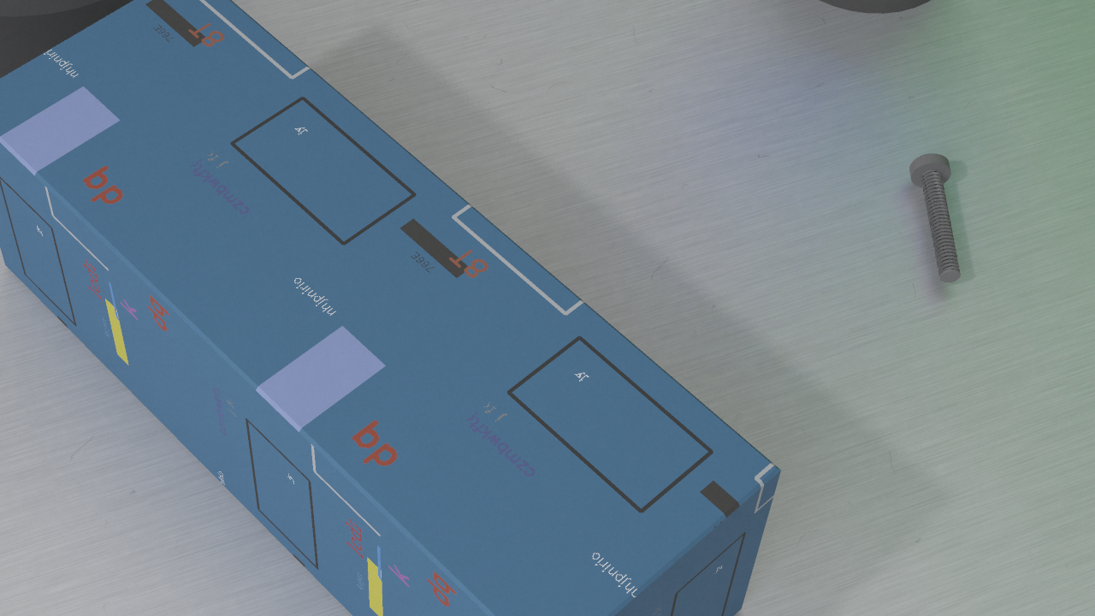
Tell me: the bolt located at (932, 184) or the point at (396, 244), which is nearer the camera?
A: the point at (396, 244)
B: the bolt located at (932, 184)
A: the point at (396, 244)
Based on this photo, what's the distance between the point at (278, 233) and the bolt located at (932, 184)?
A: 5.1 centimetres
B: 12.6 centimetres
C: 19.8 centimetres
D: 8.0 centimetres
C: 19.8 centimetres
Could you check which is nearer to the camera, the point at (967, 449) or the point at (333, 431)?
A: the point at (333, 431)
B: the point at (967, 449)
A: the point at (333, 431)
Estimate the real-world distance between the point at (182, 293) and the point at (396, 244).
A: 5.1 centimetres
B: 3.1 centimetres
A: 5.1 centimetres
please estimate depth for the point at (278, 233)
A: 45.9 centimetres
B: 23.7 centimetres
A: 45.9 centimetres
distance camera the point at (296, 587)
A: 48.1 centimetres
B: 69.1 centimetres
C: 99.3 centimetres
A: 48.1 centimetres
